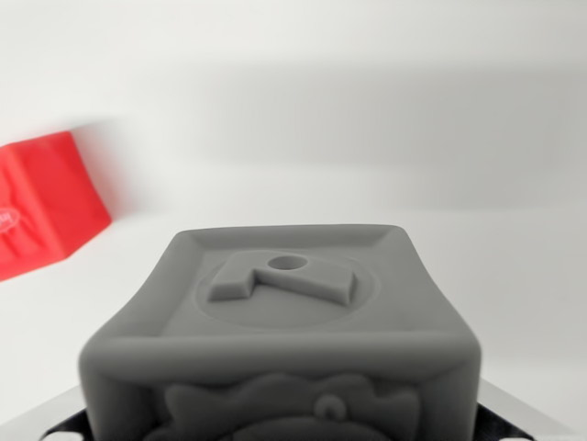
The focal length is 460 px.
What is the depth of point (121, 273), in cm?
26.6
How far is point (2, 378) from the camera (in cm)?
28.6
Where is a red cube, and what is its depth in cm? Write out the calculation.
Pixel: (44, 204)
Endpoints: (19, 142), (60, 260)
Size in pixels = √((60 - 19)² + (260 - 142)²) = 125 px
Actual size ≈ 5.4 cm
Depth = focal length × actual size / size in pixels = 460 × 5.4 / 125 = 19.9 cm
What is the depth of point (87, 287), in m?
0.27
